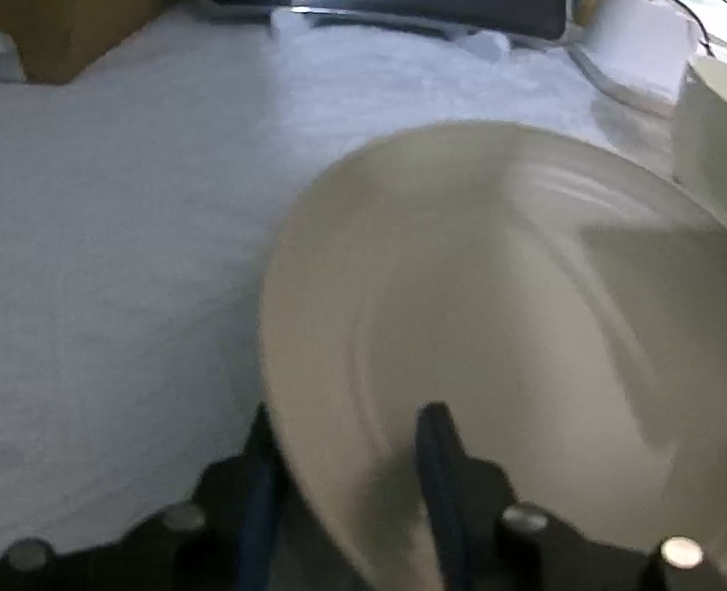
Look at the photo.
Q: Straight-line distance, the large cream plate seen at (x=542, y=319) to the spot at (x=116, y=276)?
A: Close to 13.6cm.
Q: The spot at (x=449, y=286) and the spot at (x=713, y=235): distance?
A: ~11.7cm
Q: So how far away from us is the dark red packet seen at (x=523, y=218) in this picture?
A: No dark red packet in view, so I can't say.
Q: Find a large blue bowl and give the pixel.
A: I can't see the large blue bowl here.
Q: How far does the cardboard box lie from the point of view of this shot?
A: 18.4cm from the camera.
